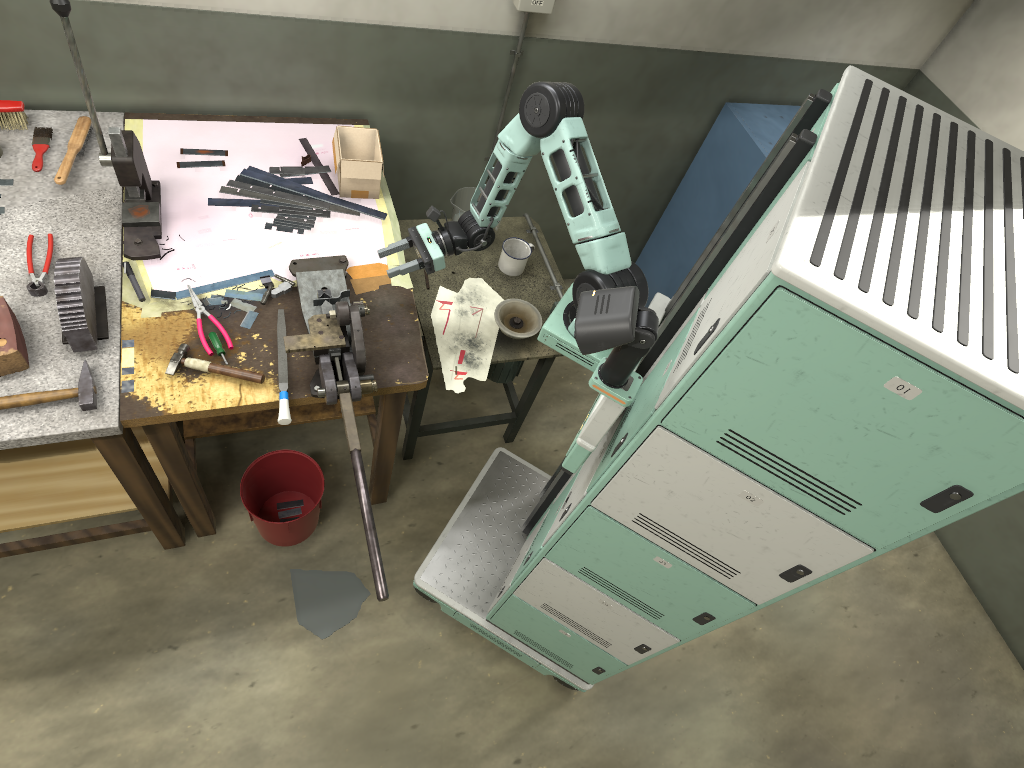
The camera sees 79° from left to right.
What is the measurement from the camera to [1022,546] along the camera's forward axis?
7.820ft

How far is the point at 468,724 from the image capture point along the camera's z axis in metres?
1.875

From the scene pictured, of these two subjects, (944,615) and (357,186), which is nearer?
(357,186)

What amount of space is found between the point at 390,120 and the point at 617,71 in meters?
0.790

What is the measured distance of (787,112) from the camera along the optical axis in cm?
243.9

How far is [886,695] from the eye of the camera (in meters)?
2.242

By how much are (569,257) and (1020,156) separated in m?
2.045

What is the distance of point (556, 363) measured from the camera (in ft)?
8.939

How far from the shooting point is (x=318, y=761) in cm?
173.7

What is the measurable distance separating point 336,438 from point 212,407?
38.31 inches

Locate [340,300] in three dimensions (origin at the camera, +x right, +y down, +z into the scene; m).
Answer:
(-0.405, -0.197, 1.463)

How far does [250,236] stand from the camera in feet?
5.256

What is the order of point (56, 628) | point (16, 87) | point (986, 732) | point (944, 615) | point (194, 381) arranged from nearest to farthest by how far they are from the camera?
point (194, 381) < point (16, 87) < point (56, 628) < point (986, 732) < point (944, 615)

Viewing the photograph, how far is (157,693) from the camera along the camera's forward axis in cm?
173.5

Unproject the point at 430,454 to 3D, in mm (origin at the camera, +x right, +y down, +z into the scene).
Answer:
(-307, 266, 2339)

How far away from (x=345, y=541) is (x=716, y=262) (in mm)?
1569

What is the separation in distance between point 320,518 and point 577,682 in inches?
38.85

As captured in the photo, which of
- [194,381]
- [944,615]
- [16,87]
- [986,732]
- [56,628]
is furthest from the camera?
[944,615]

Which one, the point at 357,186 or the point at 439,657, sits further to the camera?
the point at 439,657

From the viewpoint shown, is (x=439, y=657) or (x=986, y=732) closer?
(x=439, y=657)

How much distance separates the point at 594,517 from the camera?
3.791 ft

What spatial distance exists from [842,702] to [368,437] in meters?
1.943

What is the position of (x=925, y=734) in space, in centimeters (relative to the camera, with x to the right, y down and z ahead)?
(146.6, 124.2, 219.7)
